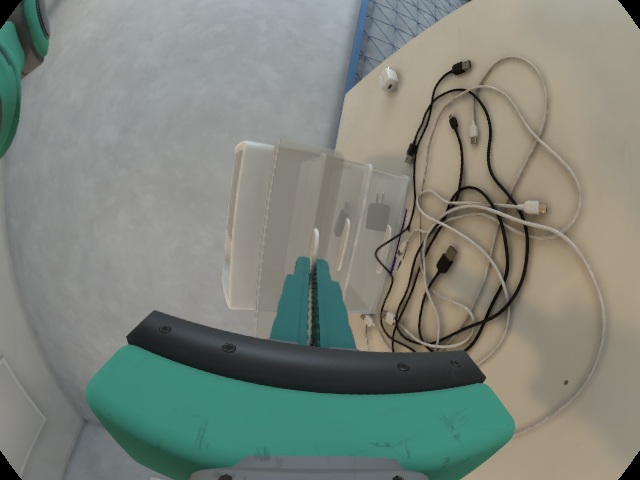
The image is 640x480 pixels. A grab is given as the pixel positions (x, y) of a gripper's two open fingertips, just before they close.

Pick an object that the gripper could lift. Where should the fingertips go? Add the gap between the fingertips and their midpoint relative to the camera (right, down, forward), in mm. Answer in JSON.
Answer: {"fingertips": [[455, 61], [456, 82]], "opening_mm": 36, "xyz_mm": [178, -220, 208]}

